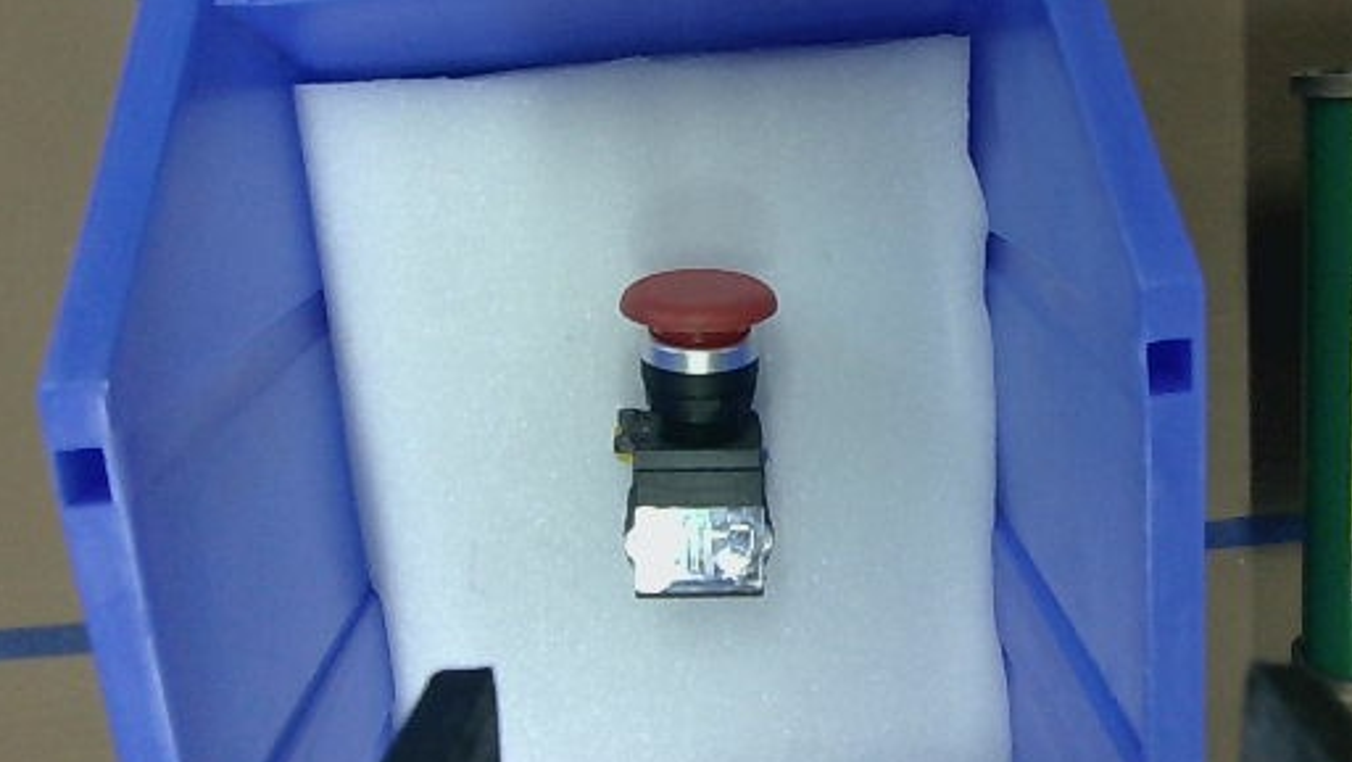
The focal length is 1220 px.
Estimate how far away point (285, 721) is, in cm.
26.9
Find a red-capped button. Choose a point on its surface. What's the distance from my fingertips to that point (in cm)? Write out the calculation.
Where the fingertips would meet: pixel (881, 691), depth: about 16.0 cm
Red-capped button: pixel (689, 307), depth: about 28.8 cm
Ahead = object depth - fingertip depth = 28.8 - 16.0 = 12.8 cm
Right of the fingertips: about -3.6 cm
Down from the fingertips: about -4.5 cm
Straight-line distance = sqrt(ahead^2 + right^2 + down^2) = sqrt(12.8^2 + (-3.6)^2 + (-4.5)^2) = 14.0 cm
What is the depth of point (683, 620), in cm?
33.8
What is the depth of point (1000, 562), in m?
0.33
